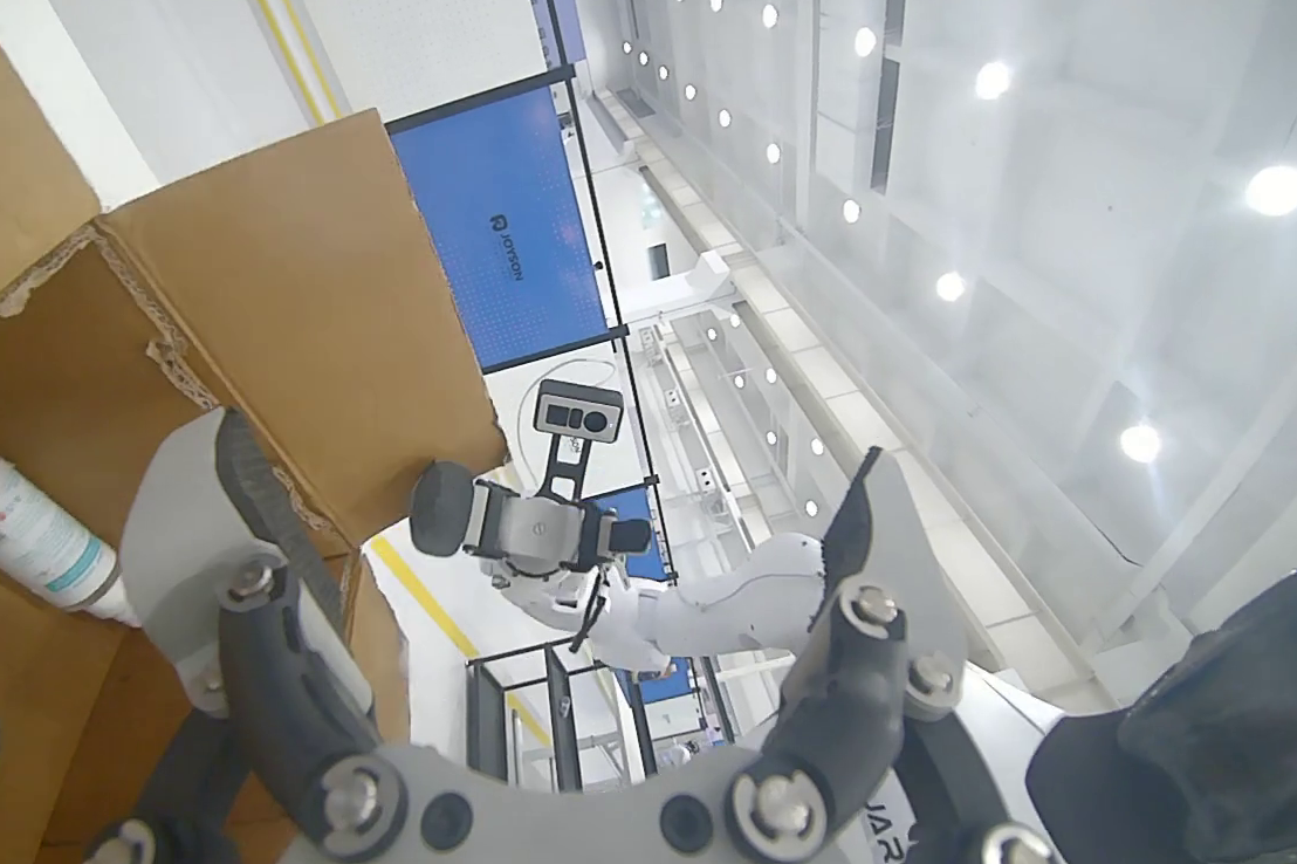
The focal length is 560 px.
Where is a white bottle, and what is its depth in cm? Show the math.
Pixel: (18, 532)
Edge pixels: (12, 580), (63, 508)
Span in pixels = √((63 − 12)² + (580 − 508)²) = 88 px
Physical span ≈ 4.1 cm
Depth = focal length × physical span / span in pixels = 560 × 4.1 / 88 = 26.1 cm
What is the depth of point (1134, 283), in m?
3.324
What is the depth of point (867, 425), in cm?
549.9
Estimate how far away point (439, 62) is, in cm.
240.4
